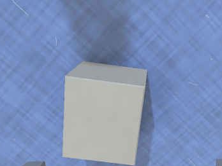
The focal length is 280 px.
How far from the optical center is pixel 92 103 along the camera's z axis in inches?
5.76

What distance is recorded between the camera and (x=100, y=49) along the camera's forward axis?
0.584 ft

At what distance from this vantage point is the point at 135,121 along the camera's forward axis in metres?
0.146

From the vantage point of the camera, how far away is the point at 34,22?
7.07 inches

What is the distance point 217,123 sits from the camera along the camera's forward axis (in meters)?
0.180

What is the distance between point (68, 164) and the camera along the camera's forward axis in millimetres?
204

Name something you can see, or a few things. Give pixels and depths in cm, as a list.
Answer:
- block [103, 112]: 14.7 cm
